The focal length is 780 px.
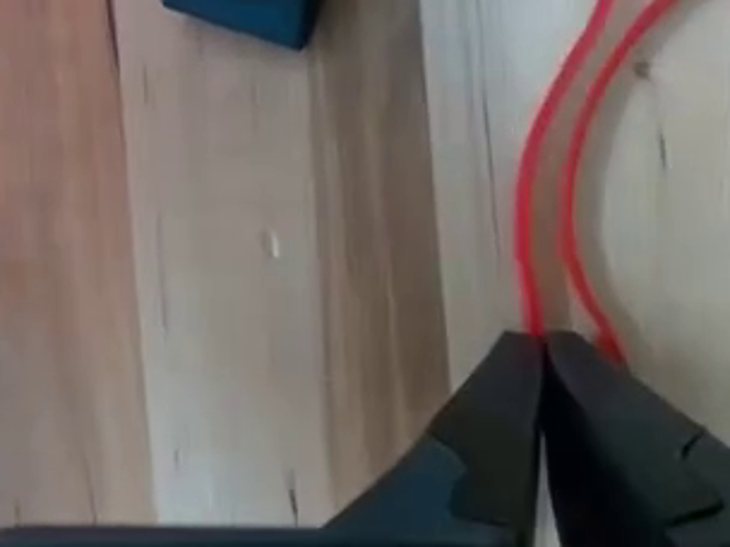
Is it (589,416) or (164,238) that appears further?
(164,238)

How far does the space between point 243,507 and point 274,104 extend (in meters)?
0.06

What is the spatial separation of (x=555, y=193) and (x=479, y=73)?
19 millimetres

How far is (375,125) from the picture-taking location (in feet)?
0.34

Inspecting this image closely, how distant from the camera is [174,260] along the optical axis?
0.11m

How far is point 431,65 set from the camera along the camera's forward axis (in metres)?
0.10

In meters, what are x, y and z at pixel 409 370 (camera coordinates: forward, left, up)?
(0.105, -0.006, -0.013)

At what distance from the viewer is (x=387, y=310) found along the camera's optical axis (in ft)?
0.34

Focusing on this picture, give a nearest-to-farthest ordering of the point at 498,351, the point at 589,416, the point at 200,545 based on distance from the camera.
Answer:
the point at 200,545
the point at 589,416
the point at 498,351

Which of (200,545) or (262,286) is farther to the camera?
(262,286)

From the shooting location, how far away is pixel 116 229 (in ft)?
0.36

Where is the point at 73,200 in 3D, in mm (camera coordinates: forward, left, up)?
(111, 39, 10)

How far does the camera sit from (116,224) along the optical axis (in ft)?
0.36

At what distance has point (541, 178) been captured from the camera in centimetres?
10.0

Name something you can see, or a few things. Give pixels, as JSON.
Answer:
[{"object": "thin red rubber band", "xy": [565, 82]}]

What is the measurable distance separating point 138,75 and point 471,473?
0.235 feet

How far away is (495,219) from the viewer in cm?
10.1

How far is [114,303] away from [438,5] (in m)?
0.06
